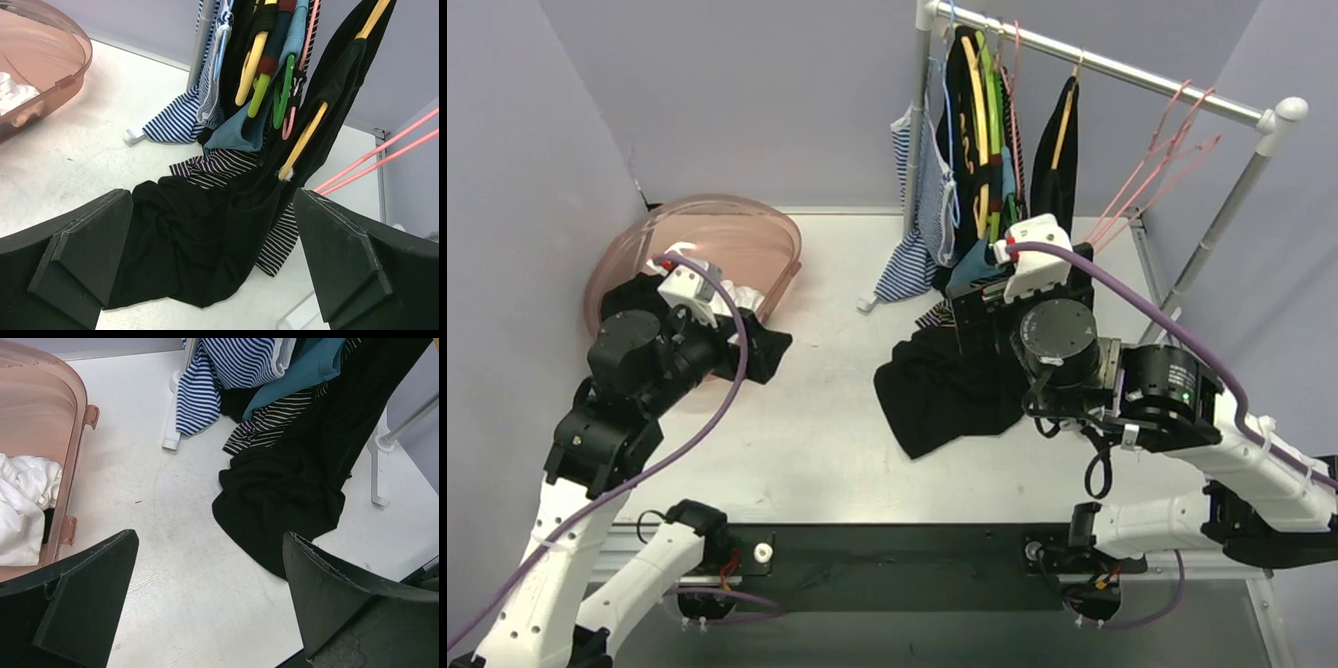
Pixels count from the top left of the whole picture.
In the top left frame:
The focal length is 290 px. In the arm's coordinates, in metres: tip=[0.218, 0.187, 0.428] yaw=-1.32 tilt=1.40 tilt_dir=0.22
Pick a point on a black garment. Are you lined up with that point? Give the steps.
Black garment: at (192, 250)
Going straight down, the gripper lands at: (167, 281)
Offset right in the picture ≈ 0.038 m
Offset up in the picture ≈ 0.048 m
Picture right, in the arm's axes = (cos(yaw), sin(yaw)) = (cos(-1.32), sin(-1.32)) = (0.248, -0.969)
Picture up, in the arm's axes = (-sin(yaw), cos(yaw)) = (0.969, 0.248)
Move = offset right * picture right + offset up * picture up = 0.038 * (0.248, -0.969) + 0.048 * (0.969, 0.248) = (0.056, -0.025) m
New position = tip + move = (0.218, 0.187) + (0.056, -0.025) = (0.274, 0.162) m
Length of the move = sqrt(0.056^2 + (-0.025)^2) = 0.061 m
Lined up (within 0.02 m)? 0.061 >= 0.02, so no
